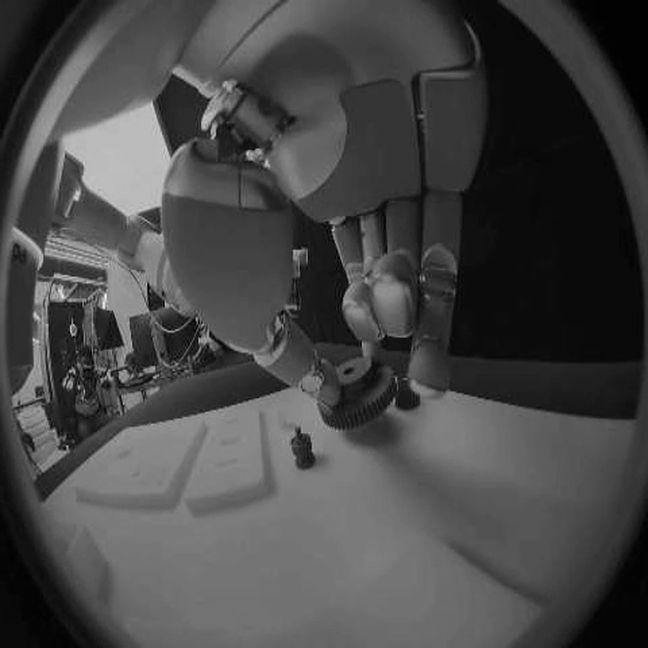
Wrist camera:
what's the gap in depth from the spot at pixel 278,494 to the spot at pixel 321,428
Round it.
0.06 m

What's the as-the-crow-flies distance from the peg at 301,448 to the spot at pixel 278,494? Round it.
0.03 m

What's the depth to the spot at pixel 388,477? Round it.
0.08 m

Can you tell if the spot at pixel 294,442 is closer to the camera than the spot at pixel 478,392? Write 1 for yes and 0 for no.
1

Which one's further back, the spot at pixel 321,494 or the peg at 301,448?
The peg at 301,448

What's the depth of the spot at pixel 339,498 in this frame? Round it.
0.08 m

